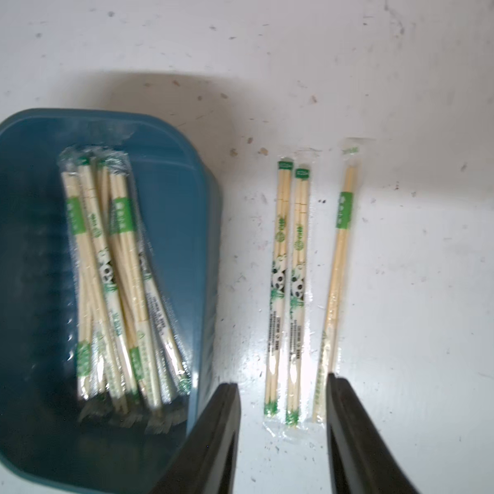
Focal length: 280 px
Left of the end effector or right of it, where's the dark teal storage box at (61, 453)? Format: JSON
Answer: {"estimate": "left"}
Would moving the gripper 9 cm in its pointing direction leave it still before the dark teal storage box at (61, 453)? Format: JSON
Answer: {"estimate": false}
